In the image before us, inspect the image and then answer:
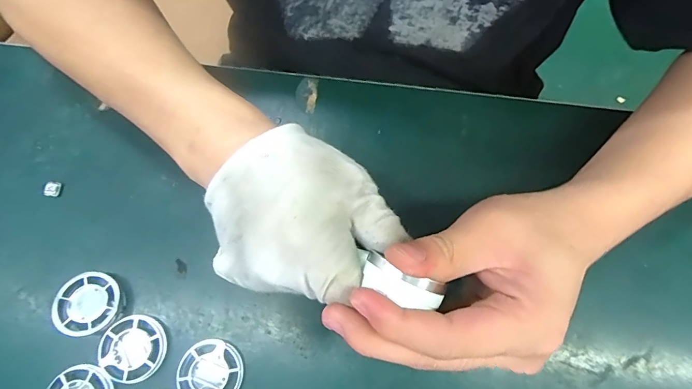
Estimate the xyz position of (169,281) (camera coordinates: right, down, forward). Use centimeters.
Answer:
(-11.8, 5.8, 26.8)

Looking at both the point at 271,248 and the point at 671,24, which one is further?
the point at 671,24

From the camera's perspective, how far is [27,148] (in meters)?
0.293

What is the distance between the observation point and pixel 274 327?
0.875 ft

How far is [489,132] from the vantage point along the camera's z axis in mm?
307

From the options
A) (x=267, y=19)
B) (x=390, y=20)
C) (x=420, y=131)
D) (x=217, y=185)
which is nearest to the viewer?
(x=217, y=185)

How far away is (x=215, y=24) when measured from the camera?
92.3 cm

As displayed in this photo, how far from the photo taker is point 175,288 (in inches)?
10.51

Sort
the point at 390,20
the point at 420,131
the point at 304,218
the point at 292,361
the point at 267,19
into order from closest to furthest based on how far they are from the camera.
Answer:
the point at 304,218 → the point at 292,361 → the point at 420,131 → the point at 390,20 → the point at 267,19

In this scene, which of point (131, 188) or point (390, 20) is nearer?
point (131, 188)

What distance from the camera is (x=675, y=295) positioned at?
0.285 m

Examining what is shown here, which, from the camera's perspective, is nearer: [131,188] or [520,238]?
[520,238]

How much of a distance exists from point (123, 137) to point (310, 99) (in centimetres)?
14.2

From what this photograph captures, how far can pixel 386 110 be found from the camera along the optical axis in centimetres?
30.7

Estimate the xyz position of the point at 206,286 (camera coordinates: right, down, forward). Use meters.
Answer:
(-0.093, 0.062, 0.269)

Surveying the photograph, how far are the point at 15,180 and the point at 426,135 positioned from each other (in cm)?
29.9

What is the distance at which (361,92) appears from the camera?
12.32 inches

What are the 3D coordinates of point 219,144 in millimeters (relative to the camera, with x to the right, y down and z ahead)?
(-67, -27, 212)

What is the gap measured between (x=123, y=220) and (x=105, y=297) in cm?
5.2

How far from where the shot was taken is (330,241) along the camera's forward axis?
0.592ft

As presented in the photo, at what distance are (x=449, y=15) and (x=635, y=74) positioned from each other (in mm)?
1196

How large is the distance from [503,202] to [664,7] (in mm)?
205

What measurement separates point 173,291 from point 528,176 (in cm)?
26.5
